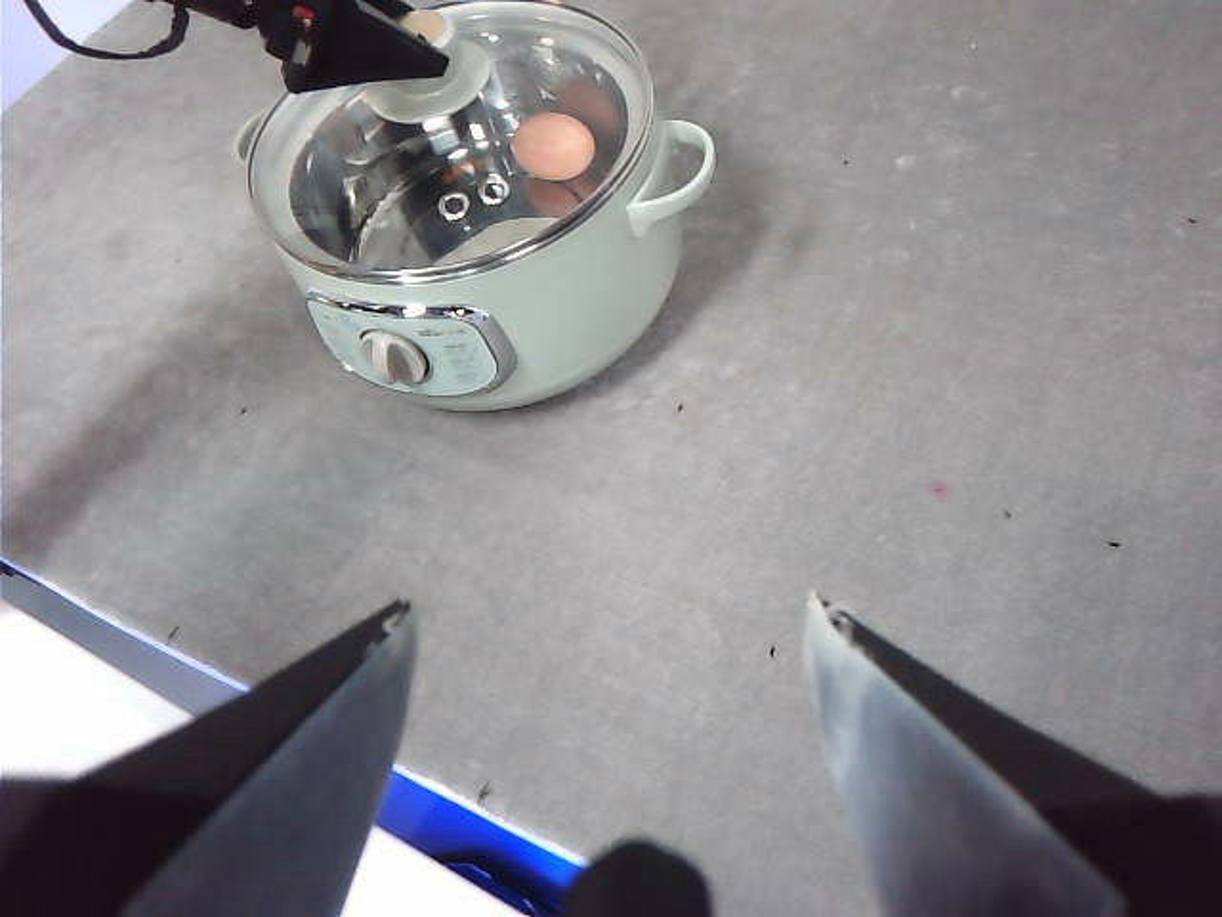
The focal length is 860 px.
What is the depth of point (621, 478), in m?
0.511
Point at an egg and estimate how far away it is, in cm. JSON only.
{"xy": [556, 142], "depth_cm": 55.4}
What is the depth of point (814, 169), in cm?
61.8
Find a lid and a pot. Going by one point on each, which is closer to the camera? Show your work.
Lid: pixel (419, 172), depth ≈ 55.8 cm
Pot: pixel (516, 306), depth ≈ 45.6 cm
Depths: 45.6 < 55.8
Closer to the camera: pot
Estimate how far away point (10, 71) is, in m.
0.817
